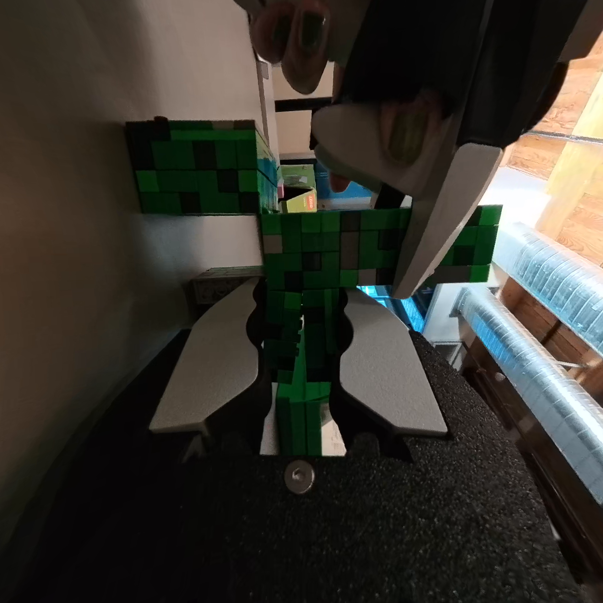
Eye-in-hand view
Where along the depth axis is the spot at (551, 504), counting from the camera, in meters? 2.697m
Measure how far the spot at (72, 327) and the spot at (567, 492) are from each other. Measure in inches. 158.2in
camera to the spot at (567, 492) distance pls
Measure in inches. 96.9in
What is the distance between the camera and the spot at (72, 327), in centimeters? 7.2cm
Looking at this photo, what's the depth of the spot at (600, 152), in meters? 2.241m
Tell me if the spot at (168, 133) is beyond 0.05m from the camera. yes
